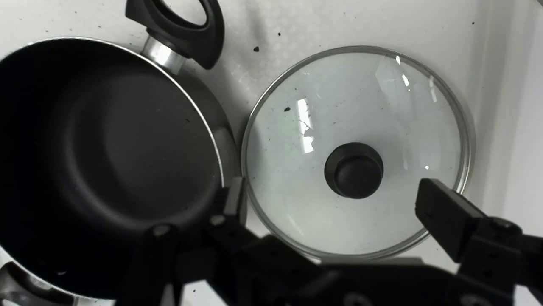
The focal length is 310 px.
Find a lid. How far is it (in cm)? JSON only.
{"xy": [357, 131], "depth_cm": 34.8}
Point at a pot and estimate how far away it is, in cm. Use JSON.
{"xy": [123, 158], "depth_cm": 38.6}
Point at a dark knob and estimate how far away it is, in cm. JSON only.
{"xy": [353, 166], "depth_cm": 31.0}
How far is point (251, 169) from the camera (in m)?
0.373
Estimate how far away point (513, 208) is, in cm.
36.1
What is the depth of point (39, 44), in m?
0.265
